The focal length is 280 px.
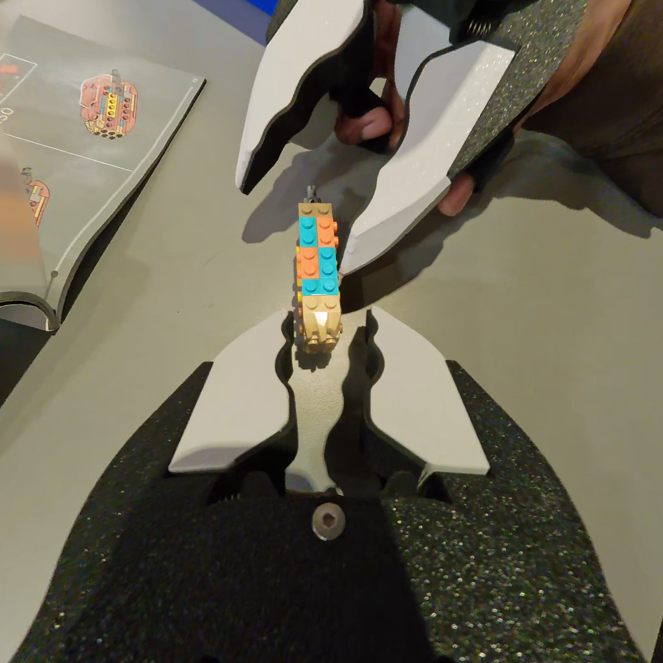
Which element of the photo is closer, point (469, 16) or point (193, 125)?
point (469, 16)

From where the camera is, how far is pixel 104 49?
19.4cm

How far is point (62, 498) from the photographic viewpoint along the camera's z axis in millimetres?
121

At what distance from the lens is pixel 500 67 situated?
9.4 centimetres

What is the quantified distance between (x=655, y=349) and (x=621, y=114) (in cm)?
14.5

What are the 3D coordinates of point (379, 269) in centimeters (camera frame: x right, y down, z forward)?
(3.0, -3.8, 17.2)

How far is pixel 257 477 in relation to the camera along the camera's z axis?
60 millimetres

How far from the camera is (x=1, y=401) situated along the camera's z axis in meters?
0.128

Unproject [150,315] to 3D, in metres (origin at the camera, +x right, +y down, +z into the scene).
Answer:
(-0.096, -0.008, 0.148)

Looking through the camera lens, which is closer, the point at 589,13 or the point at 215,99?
the point at 589,13

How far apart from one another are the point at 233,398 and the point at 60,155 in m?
0.198

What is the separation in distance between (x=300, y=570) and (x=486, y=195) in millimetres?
238

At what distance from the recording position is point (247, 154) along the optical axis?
12.4cm

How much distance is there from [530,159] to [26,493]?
0.361 metres

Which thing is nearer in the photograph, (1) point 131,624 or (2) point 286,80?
(1) point 131,624

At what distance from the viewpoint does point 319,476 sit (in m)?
0.135

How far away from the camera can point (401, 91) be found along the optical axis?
0.406 ft
